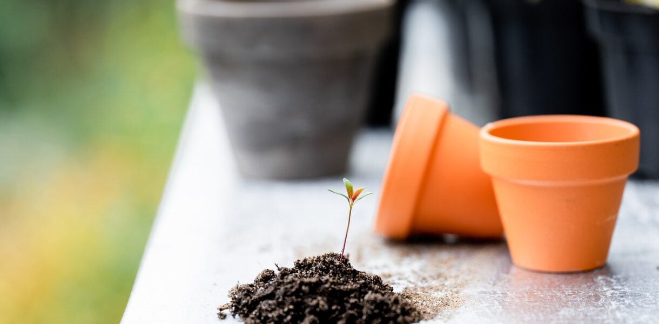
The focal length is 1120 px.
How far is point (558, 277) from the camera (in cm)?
54.6
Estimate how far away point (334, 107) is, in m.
0.752
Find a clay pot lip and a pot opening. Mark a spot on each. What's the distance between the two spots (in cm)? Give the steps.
Clay pot lip: pixel (558, 119), depth ~ 59.6 cm
Pot opening: pixel (563, 129), depth ~ 59.1 cm
Offset across the image ~ 0.6 cm
Depth offset = 59.6 - 59.1 = 0.5 cm
Distance = sqrt(offset across the image**2 + depth offset**2) = sqrt(0.6**2 + 0.5**2) = 0.8 cm
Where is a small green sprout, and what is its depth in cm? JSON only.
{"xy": [351, 202], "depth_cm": 52.4}
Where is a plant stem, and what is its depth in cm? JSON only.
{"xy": [346, 234], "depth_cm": 49.5}
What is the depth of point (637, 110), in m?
0.702
